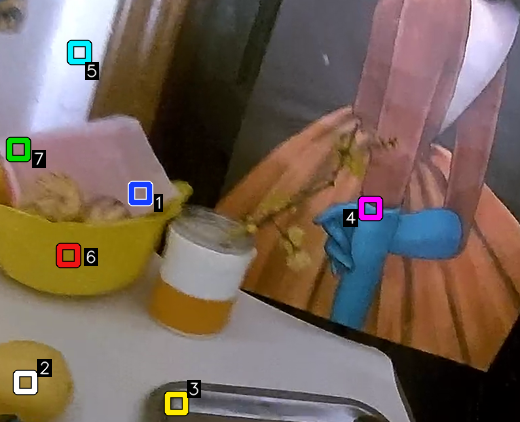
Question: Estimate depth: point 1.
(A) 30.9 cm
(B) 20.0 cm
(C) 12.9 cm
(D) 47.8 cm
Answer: D

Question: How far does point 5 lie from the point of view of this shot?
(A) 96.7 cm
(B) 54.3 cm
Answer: B

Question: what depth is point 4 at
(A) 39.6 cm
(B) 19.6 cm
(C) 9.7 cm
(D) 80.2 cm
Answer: D

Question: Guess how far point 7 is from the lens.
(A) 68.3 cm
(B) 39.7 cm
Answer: B

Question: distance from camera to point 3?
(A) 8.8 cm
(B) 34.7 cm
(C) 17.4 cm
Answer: B

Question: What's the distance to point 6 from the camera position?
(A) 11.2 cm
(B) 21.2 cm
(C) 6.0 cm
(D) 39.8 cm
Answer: D

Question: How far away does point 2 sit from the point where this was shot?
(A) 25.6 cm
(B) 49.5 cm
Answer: A

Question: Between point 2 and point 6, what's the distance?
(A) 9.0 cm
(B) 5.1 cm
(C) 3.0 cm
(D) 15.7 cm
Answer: D

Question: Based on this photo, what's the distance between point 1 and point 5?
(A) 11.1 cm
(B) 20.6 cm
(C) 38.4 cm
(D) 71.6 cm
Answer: B

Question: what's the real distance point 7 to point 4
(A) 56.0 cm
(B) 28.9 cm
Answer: A

